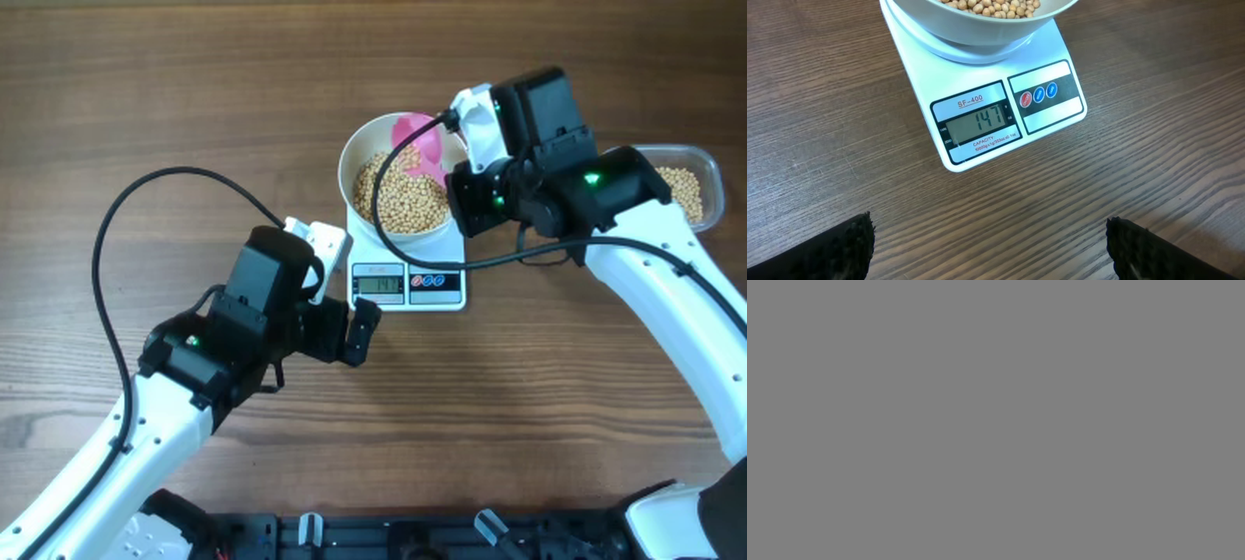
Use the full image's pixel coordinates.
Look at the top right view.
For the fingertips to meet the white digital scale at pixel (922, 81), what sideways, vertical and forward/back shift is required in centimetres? 6.0 cm to the left / 2.6 cm up / 13.4 cm forward.
